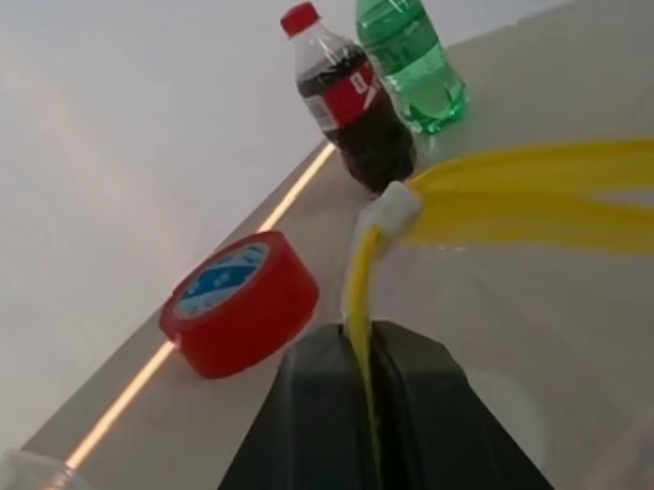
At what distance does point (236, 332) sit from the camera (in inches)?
19.78

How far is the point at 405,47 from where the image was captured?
24.39 inches

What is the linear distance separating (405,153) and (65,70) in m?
0.450

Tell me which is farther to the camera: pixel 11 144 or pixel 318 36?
pixel 11 144

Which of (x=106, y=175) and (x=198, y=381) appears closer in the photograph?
(x=198, y=381)

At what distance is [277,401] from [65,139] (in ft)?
2.737

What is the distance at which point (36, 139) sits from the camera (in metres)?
0.818

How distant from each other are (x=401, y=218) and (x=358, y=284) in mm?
14

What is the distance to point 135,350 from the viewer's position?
65.3cm

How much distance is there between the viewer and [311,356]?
82 millimetres

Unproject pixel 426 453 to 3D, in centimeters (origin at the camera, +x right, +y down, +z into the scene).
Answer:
(0.9, 2.0, 6.7)

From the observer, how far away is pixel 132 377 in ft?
2.011

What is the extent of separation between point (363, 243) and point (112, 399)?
1.790 ft

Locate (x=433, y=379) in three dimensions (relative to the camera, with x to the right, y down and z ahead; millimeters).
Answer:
(11, 15, 77)

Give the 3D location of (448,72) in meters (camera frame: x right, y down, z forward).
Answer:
(0.106, -0.151, 0.646)

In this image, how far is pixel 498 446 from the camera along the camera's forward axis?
69mm

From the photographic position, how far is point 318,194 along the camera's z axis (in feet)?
2.334

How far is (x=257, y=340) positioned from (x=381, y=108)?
224 mm

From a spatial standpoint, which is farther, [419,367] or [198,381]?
[198,381]

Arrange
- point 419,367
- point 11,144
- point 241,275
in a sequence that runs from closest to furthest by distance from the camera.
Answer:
point 419,367, point 241,275, point 11,144

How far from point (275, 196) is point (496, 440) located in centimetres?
70.7

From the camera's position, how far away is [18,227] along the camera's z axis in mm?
807

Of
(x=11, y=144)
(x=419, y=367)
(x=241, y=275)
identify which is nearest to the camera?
(x=419, y=367)
